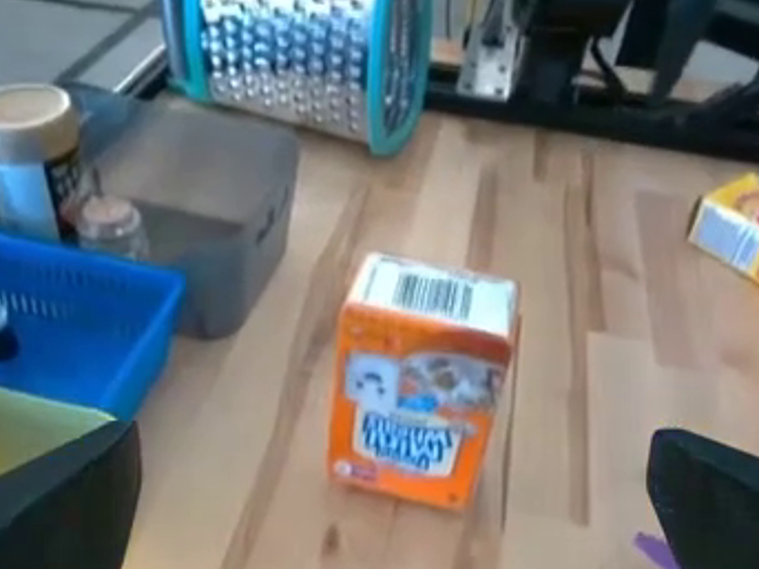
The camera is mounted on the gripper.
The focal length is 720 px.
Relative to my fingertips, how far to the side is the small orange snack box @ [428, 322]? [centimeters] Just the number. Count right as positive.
3
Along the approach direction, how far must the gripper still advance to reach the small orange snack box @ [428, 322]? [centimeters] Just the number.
18
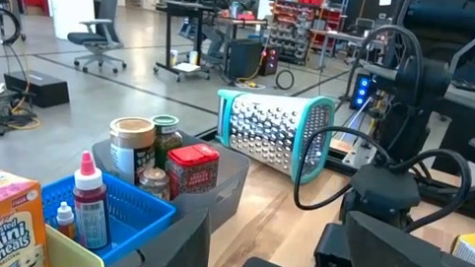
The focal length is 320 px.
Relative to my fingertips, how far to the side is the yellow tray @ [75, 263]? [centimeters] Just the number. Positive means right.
-18
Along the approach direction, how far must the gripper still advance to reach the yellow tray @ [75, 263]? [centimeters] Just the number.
16
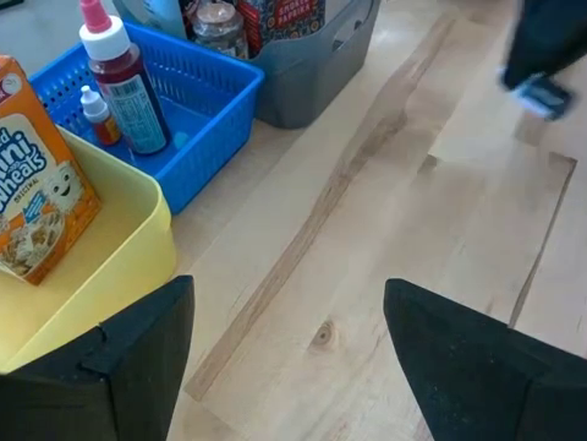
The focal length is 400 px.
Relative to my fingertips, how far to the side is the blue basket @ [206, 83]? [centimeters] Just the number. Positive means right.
-5
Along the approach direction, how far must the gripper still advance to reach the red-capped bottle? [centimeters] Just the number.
17
